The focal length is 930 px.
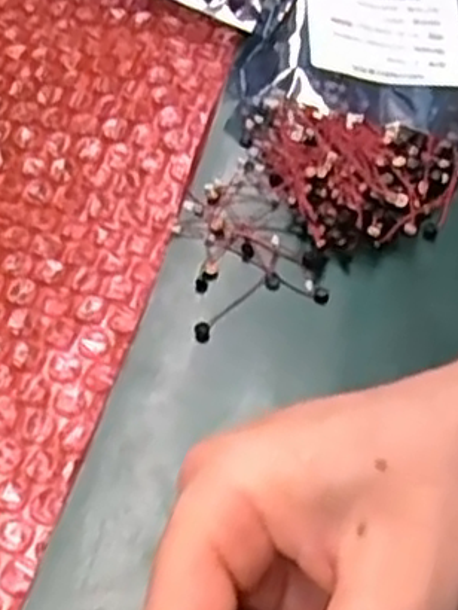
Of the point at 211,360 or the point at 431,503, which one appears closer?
the point at 431,503

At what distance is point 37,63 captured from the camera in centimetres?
34.8

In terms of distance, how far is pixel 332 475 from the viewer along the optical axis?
0.170 metres

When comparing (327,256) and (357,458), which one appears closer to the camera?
(357,458)

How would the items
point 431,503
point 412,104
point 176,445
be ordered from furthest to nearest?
point 412,104, point 176,445, point 431,503

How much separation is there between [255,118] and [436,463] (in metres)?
0.186

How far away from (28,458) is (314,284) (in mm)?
103

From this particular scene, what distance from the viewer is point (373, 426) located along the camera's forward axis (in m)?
0.174

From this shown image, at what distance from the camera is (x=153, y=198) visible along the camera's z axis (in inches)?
12.33

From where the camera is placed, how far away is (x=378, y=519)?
6.53 inches

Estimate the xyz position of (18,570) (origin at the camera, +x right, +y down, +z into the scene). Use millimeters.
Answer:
(-56, 70, 247)

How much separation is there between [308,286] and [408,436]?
12.9 centimetres

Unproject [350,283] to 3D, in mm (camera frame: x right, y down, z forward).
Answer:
(39, -7, 298)

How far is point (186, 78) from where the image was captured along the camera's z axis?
34.3 cm

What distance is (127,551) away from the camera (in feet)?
0.816

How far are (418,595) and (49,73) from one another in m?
0.248

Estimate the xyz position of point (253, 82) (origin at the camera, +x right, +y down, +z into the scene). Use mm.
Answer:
(9, -79, 328)

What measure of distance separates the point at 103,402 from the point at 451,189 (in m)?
0.134

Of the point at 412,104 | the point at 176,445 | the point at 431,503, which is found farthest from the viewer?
the point at 412,104

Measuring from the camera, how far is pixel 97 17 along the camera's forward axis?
36.7cm

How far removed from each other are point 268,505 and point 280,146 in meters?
0.174

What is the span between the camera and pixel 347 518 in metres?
0.169

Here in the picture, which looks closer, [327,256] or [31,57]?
[327,256]
